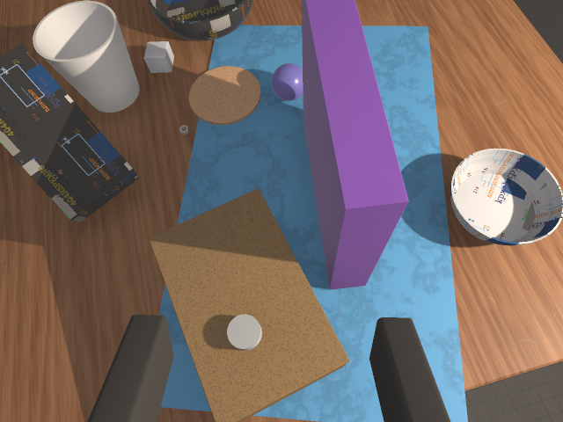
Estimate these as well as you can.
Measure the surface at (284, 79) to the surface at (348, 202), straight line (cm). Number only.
27.8
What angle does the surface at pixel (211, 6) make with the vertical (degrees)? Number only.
90
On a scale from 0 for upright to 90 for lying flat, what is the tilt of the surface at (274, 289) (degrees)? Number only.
90
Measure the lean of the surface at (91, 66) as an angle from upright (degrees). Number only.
8
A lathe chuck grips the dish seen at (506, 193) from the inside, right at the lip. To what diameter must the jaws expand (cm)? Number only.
10.0
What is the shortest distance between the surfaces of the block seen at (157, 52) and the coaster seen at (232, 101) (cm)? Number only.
4.1
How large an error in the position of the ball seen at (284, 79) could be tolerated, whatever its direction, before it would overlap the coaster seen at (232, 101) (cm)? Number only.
1.9
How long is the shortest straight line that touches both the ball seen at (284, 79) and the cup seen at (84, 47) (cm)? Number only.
17.0
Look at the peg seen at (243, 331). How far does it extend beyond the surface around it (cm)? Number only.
1.2
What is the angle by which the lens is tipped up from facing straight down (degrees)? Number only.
25
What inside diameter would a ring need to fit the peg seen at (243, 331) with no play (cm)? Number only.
2.5
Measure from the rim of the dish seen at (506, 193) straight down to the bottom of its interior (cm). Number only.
2.9
